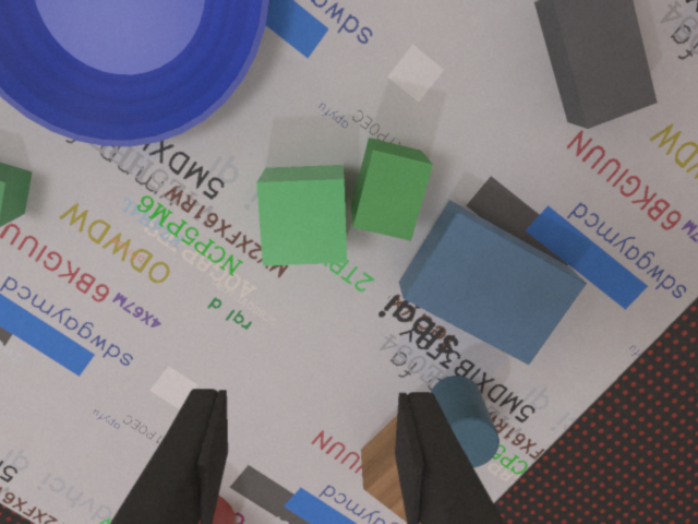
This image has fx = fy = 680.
In this image, the depth of the block at pixel x=390, y=189 is roughly 30 centimeters.
In this image, the depth of the cylinder at pixel x=468, y=417 is roughly 34 centimeters.
In this image, the depth of the cube at pixel x=302, y=215 is roughly 31 centimeters.
In this image, the depth of the surface at x=512, y=314 is roughly 34 centimeters.
In this image, the depth of the surface at x=429, y=334 is roughly 37 centimeters.
